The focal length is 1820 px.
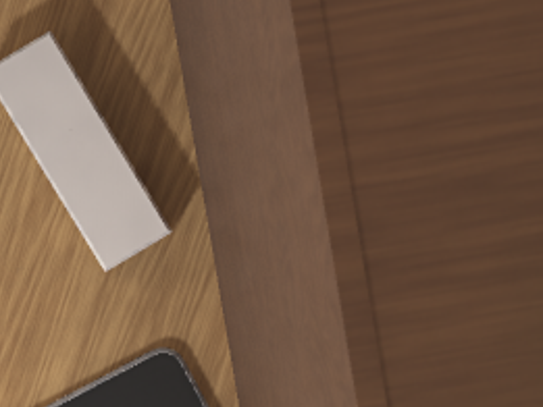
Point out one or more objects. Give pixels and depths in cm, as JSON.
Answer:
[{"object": "block", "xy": [78, 150], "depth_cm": 77.4}]

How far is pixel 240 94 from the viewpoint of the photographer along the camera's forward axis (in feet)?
1.569

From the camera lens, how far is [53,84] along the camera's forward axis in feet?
2.538

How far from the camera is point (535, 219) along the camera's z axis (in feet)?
1.066

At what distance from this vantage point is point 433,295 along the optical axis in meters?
0.323

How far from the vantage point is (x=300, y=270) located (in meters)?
0.389

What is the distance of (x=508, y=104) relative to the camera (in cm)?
32.5

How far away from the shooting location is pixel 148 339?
80.3 centimetres
